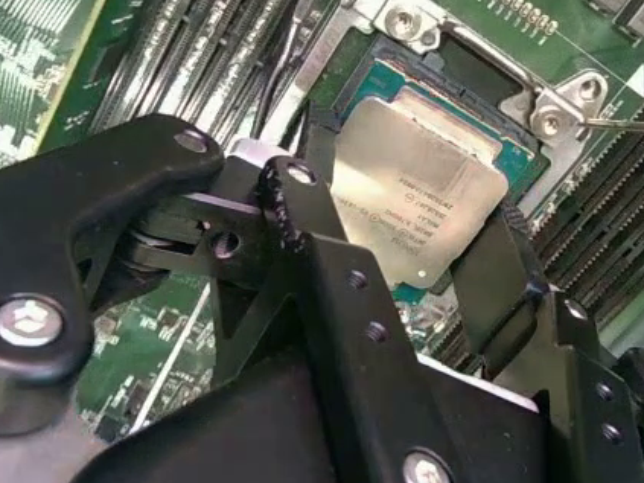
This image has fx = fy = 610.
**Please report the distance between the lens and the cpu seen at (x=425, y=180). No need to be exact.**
~0.14 m.

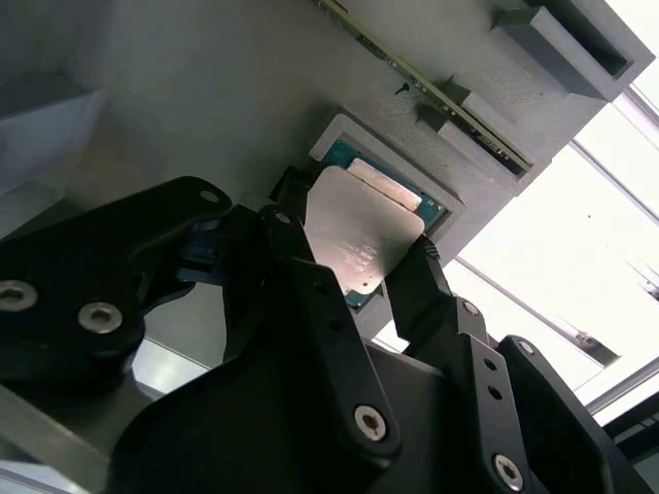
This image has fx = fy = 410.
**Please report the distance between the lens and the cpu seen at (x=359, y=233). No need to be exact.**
~0.14 m.

